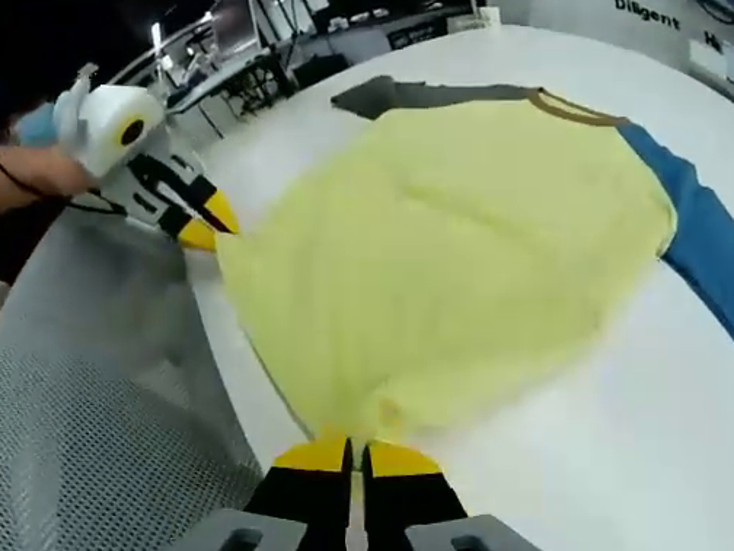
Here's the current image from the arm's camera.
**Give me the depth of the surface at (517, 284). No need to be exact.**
16 centimeters

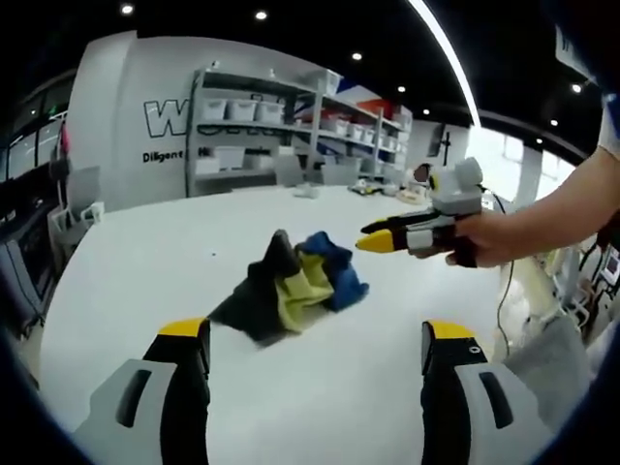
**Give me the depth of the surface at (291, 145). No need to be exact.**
292 centimeters

